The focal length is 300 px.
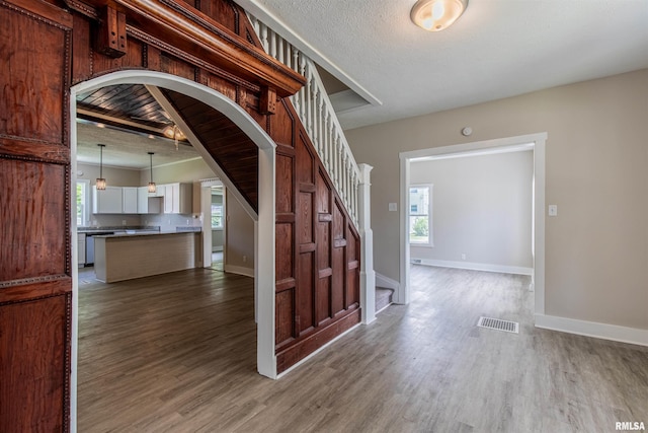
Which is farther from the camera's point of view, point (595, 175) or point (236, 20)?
point (595, 175)

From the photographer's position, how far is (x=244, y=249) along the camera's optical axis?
638cm

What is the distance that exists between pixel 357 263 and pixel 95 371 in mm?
2540

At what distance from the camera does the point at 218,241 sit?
10133 mm

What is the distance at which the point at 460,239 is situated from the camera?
669 cm

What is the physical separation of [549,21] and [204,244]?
6.86 m

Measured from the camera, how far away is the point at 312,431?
1.77 metres

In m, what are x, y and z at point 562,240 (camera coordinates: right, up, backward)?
(2.56, -0.26, -3.25)

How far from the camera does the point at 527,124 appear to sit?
134 inches

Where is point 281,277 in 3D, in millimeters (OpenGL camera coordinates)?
(-336, -486, -2420)

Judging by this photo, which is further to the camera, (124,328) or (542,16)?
(124,328)

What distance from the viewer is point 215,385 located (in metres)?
2.23

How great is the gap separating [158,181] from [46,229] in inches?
301

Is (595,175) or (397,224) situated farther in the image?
(397,224)

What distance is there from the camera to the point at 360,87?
325 cm

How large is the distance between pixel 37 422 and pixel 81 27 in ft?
5.41

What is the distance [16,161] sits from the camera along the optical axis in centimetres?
115

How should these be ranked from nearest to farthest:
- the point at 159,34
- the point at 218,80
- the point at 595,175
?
the point at 159,34, the point at 218,80, the point at 595,175

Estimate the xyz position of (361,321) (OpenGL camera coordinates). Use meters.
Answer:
(0.43, -1.20, -3.46)

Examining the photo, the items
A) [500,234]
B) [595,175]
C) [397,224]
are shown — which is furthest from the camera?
[500,234]

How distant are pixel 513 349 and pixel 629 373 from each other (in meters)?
0.76

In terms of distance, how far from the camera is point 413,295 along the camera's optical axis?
4.60 metres

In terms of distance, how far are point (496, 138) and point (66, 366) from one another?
164 inches
